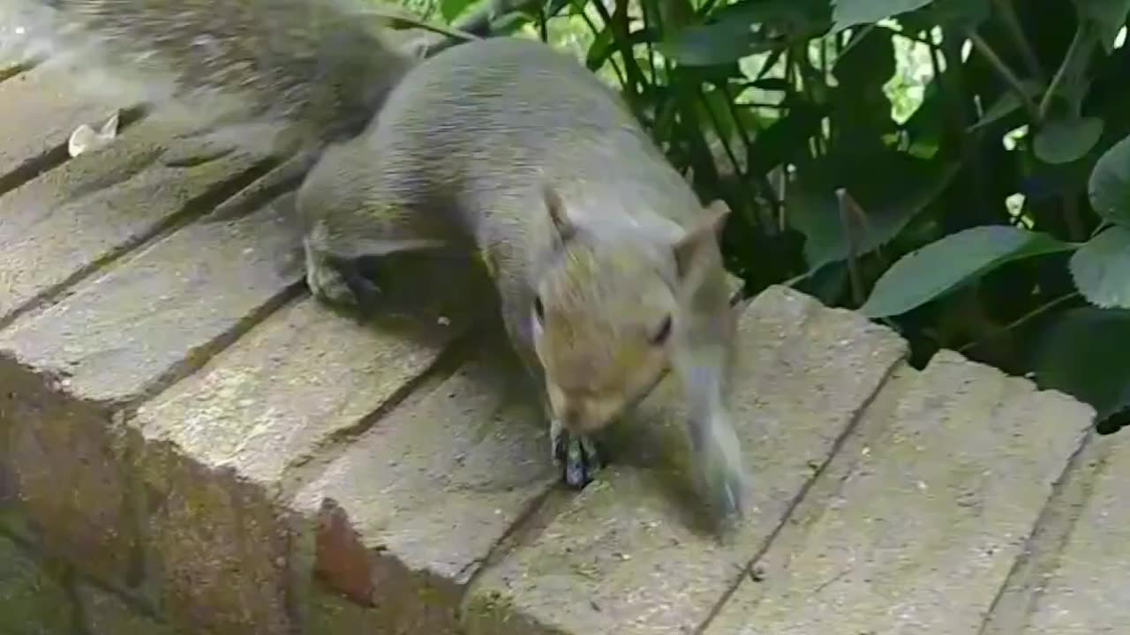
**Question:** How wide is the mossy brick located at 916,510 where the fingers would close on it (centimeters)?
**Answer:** 11.0

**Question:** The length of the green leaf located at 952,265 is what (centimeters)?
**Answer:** 9.1

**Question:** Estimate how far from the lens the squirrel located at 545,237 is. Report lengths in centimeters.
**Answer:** 98.2

